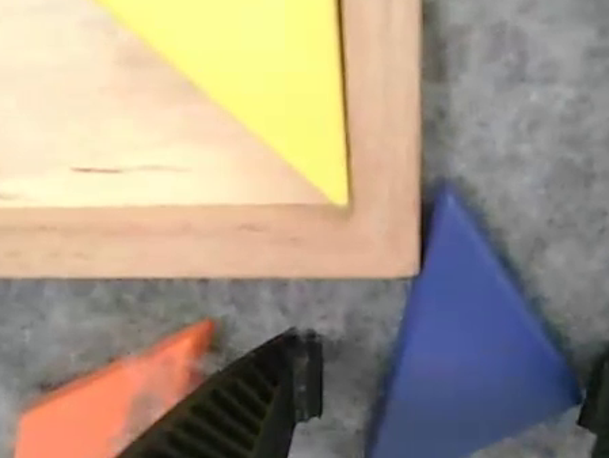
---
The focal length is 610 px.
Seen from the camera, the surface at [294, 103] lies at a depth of 3.4 inches.
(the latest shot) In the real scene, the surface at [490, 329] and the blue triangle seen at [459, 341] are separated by 0.2 inches, point to point.
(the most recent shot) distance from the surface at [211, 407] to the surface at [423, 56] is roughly 2.5 inches
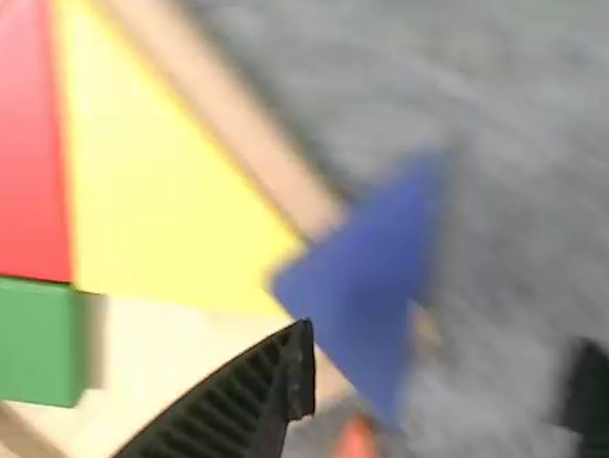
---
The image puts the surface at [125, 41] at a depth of 5.0 inches.
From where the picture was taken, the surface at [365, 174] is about 5.6 inches away.
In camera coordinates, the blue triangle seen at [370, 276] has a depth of 5.3 inches.
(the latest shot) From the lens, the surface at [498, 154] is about 5.4 inches away.
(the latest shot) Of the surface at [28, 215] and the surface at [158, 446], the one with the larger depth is the surface at [28, 215].
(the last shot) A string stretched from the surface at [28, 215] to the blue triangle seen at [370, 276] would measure 3.0 inches.
